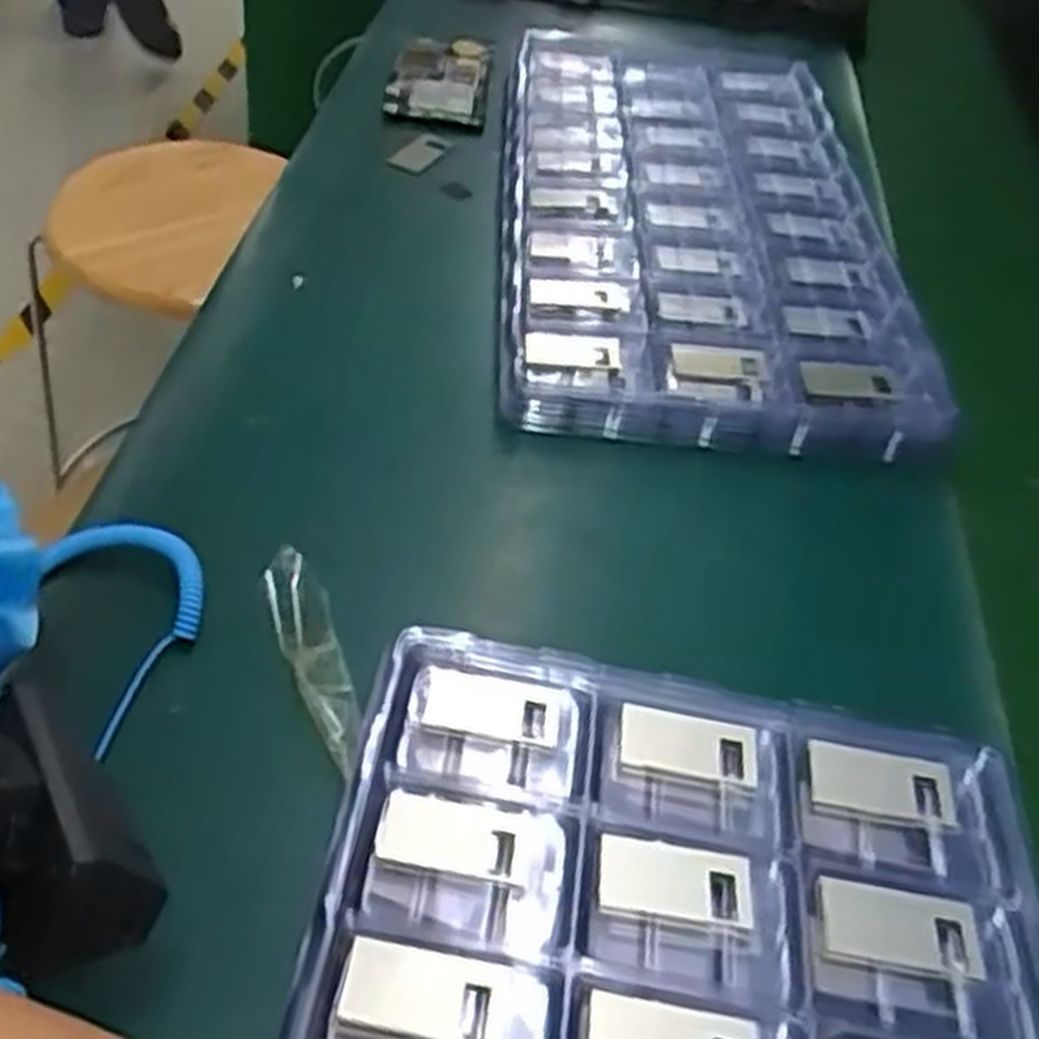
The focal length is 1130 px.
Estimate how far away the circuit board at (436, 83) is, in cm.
74.4
